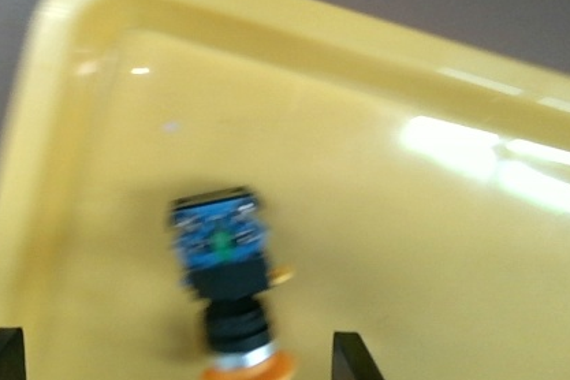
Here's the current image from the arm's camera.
### Where does the yellow tray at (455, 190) sit laterally compared with the fingertips? Give it in centimeters. Format: JSON Count right as positive.
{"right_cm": 11.9}

### Ignoring left-right and up-down, how far ahead of the fingers along the approach axis is the yellow tray? Give it in centimeters. Format: JSON
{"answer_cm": 7.7}

### Determine, in the wrist camera frame, whether the TCP must shift up or down to point straight at the yellow tray. Format: JSON
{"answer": "up"}

